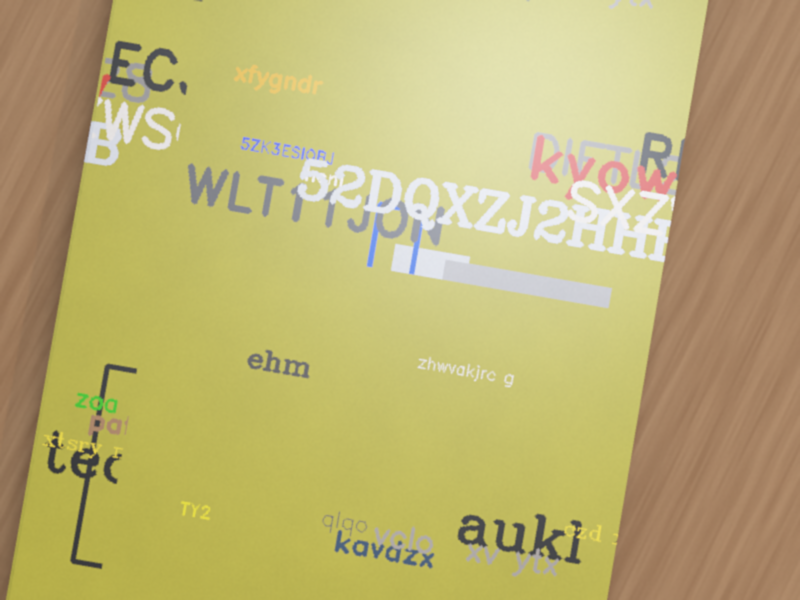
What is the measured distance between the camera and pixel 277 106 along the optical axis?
1.534 ft

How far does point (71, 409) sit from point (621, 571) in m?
0.164

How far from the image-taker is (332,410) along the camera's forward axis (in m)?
0.465

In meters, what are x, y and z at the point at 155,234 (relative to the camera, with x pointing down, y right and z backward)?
(-0.018, -0.068, -0.466)

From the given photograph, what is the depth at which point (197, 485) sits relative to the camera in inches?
18.29

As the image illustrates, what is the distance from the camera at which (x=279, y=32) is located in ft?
1.536

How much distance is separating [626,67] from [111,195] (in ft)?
0.487

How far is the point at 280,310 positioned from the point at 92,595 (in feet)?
0.310

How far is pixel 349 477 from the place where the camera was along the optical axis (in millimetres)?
465

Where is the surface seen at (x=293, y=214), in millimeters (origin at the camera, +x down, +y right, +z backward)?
(-24, -30, -467)

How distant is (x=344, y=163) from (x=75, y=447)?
0.109 metres

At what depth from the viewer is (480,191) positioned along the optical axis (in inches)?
18.38

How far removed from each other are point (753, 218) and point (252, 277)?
0.481ft

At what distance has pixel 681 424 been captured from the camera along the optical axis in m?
0.486

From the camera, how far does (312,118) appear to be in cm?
46.7

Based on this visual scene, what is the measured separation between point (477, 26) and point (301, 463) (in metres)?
0.132

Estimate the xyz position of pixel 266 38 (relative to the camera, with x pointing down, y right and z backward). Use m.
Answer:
(-0.073, -0.037, -0.468)

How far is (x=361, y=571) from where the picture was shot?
1.522 feet
